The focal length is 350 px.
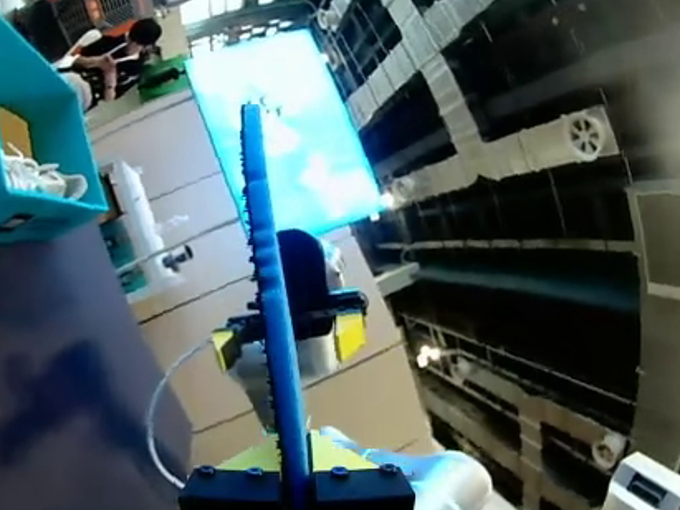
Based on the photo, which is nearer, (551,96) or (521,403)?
(551,96)

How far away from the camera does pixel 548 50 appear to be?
11.227 feet

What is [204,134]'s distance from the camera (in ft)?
7.656

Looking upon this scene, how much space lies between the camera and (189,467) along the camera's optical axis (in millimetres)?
727

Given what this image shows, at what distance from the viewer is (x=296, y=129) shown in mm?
1522

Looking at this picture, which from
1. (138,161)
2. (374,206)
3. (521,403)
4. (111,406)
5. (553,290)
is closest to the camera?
(111,406)

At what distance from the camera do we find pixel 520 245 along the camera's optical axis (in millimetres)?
5384

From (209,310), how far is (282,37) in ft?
5.486

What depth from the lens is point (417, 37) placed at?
5082mm

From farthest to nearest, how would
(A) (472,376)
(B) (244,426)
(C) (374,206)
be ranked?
(A) (472,376) > (B) (244,426) > (C) (374,206)

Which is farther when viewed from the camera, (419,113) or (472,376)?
(472,376)

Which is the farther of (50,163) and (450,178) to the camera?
(450,178)

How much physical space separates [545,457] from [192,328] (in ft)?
21.476

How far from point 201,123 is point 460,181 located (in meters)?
4.677

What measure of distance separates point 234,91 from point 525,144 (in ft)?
14.507

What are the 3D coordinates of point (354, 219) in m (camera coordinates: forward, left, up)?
(1.629, -0.070, 0.166)

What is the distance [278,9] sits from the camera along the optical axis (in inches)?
262.19

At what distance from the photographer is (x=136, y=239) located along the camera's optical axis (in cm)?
164.1

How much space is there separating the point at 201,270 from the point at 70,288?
1.617m

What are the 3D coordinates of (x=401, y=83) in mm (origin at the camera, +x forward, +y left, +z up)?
(5976, -1202, 3234)

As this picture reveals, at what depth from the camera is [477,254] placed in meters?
6.323

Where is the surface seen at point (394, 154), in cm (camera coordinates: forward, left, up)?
(715.9, -117.3, 212.6)

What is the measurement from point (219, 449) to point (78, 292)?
187.8 cm
